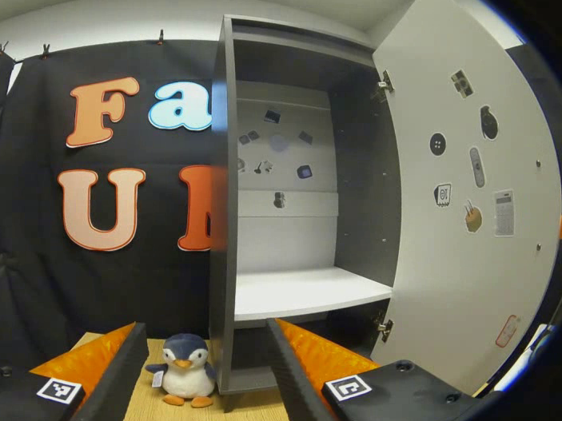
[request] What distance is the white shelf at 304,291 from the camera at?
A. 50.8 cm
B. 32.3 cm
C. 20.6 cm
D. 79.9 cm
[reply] A.
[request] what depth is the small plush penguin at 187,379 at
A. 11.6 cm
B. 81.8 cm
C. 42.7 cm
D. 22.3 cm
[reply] C.
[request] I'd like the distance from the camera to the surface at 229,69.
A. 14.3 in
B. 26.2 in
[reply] A.
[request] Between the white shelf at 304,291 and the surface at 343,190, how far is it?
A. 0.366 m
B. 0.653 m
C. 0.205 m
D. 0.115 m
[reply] A.
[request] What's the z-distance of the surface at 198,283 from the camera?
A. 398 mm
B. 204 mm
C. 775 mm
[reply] C.
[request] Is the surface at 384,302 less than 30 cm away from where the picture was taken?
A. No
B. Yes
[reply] A.
